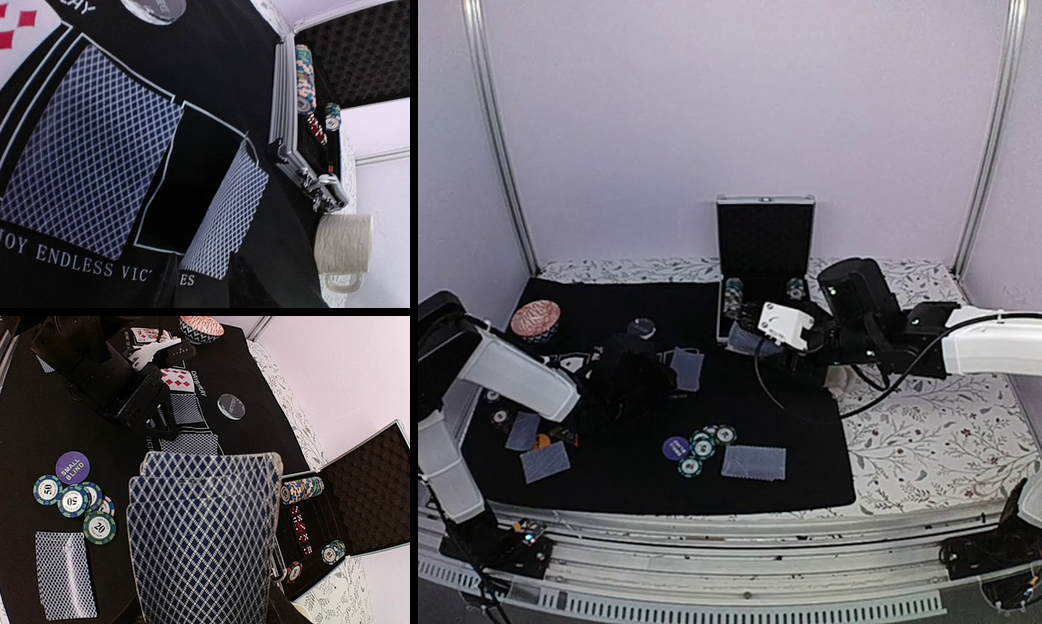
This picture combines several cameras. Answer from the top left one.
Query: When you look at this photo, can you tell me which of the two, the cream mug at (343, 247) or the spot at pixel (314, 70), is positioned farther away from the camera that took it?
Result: That's the spot at pixel (314, 70).
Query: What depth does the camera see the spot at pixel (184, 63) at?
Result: About 15.0 centimeters from the camera.
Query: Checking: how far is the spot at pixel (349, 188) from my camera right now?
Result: That's 52.7 centimeters.
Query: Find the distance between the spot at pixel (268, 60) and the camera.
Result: It's about 25.2 centimeters away.
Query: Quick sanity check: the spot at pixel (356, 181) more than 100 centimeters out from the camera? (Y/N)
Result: N
